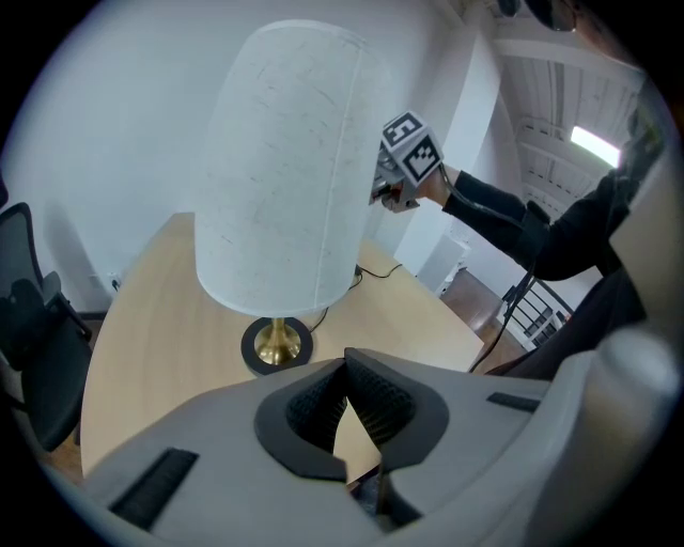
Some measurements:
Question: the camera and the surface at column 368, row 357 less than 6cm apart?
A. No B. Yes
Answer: A

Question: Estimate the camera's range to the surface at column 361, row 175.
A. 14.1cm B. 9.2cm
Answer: B

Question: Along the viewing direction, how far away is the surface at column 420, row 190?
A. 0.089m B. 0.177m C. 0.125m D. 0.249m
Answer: D

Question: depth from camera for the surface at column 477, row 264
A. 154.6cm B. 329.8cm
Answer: B

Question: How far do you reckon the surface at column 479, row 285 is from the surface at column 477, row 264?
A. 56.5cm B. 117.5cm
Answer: A

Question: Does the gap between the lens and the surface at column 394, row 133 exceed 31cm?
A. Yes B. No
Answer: B

